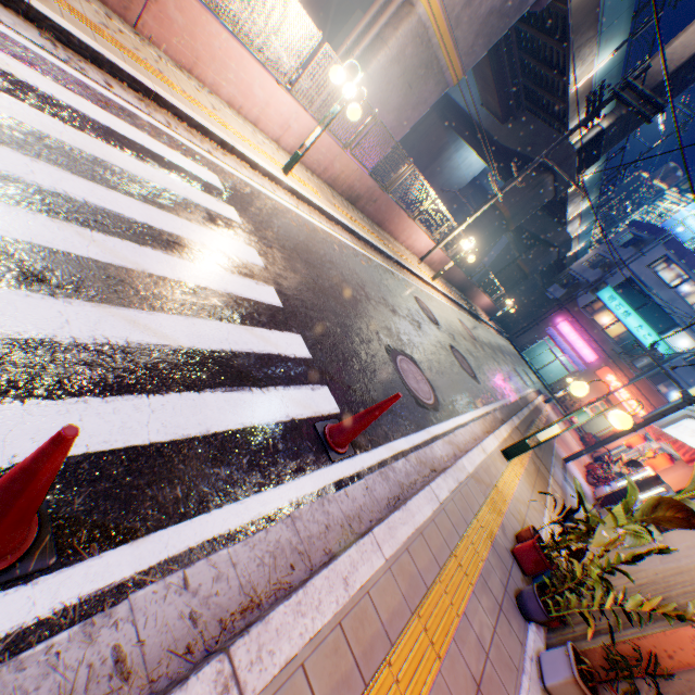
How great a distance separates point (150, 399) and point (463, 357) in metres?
10.3

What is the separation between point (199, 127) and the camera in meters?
5.55

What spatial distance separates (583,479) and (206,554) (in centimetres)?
1572

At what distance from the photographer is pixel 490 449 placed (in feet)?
21.3

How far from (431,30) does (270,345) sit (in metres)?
11.1

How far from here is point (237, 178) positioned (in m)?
5.84

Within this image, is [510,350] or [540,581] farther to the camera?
[510,350]

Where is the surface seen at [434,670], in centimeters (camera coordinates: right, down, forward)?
(59, 216, 233)

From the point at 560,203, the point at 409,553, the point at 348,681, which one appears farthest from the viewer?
the point at 560,203

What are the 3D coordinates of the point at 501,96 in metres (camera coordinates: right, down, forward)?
(8.22, -13.44, 18.58)

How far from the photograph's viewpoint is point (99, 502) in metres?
1.70

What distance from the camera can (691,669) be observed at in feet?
9.44

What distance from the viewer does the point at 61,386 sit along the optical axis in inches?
74.5

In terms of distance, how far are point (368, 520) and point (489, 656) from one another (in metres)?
1.42

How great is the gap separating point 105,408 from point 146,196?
101 inches

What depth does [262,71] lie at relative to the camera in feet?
23.3

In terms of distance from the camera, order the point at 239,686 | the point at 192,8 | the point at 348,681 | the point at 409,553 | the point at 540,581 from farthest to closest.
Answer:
the point at 192,8
the point at 540,581
the point at 409,553
the point at 348,681
the point at 239,686

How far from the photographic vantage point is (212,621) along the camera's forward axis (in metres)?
1.74

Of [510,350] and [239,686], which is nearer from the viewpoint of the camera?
[239,686]

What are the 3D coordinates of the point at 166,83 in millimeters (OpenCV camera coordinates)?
(-2815, -4117, 5410)

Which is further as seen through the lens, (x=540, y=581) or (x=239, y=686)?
(x=540, y=581)

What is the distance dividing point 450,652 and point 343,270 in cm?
607

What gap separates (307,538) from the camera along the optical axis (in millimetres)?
2471
